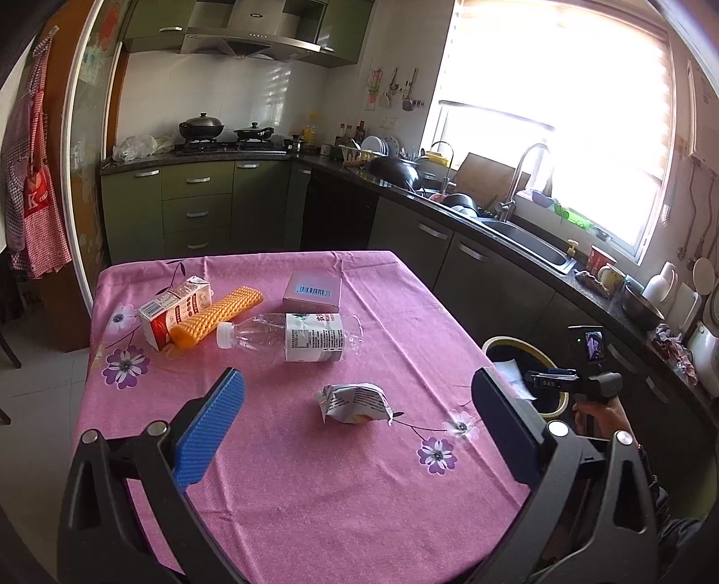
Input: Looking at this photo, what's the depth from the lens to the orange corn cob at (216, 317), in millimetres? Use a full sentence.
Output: In this image, the depth of the orange corn cob at (216, 317) is roughly 308 mm.
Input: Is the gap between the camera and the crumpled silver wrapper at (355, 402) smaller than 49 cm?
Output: Yes.
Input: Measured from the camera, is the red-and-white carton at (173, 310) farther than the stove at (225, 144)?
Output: No.
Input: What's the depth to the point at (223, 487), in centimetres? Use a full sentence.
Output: The point at (223, 487) appears at a camera distance of 18.3 cm.
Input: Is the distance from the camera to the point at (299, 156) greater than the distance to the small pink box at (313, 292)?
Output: Yes.
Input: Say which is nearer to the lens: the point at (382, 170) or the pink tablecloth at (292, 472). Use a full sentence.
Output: Measured from the camera, the closer of the point at (382, 170) and the pink tablecloth at (292, 472) is the pink tablecloth at (292, 472).
